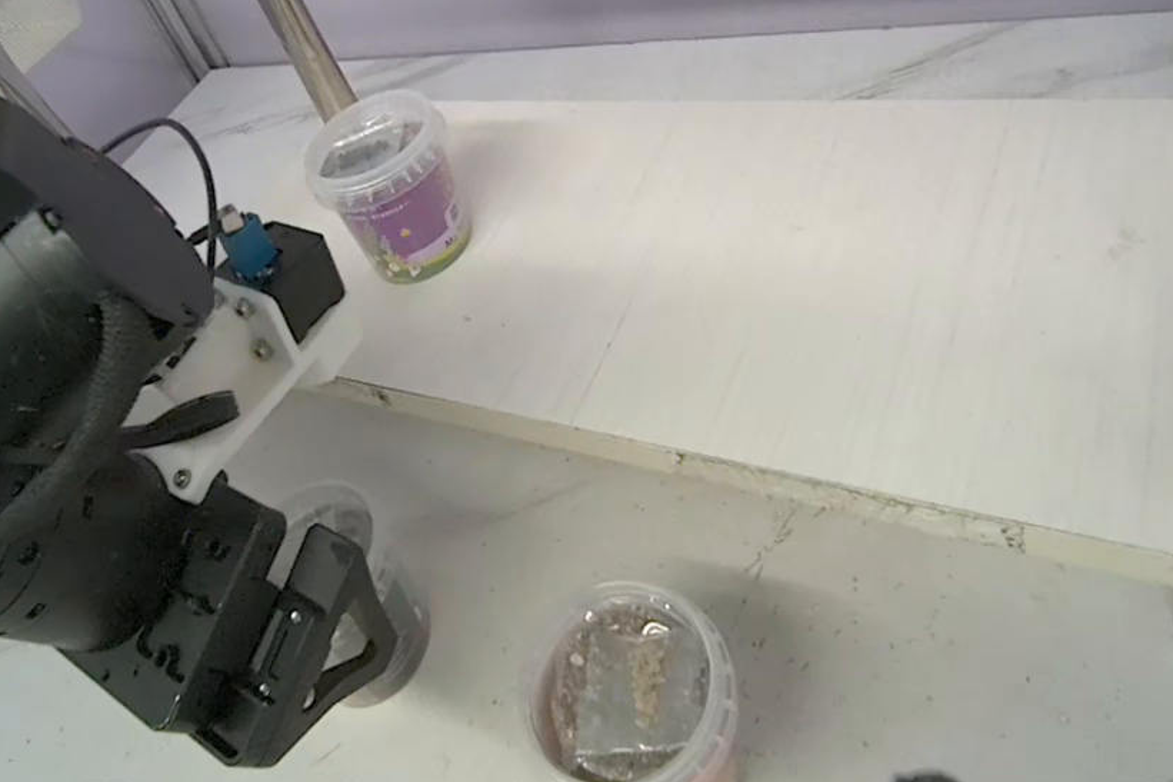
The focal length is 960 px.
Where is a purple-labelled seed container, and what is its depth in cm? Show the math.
Position in the image: (389, 182)
Opposite edges: (362, 99), (411, 282)
Size in the image = √((411 - 362)² + (282 - 99)²) = 189 px
True size ≈ 8.9 cm
Distance = focal length × true size / size in the image = 960 × 8.9 / 189 = 45.2 cm
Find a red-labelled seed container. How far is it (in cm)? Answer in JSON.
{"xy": [637, 714], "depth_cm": 29.4}
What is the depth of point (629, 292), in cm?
41.7
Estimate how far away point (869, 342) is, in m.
0.355
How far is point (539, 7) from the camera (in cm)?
74.5
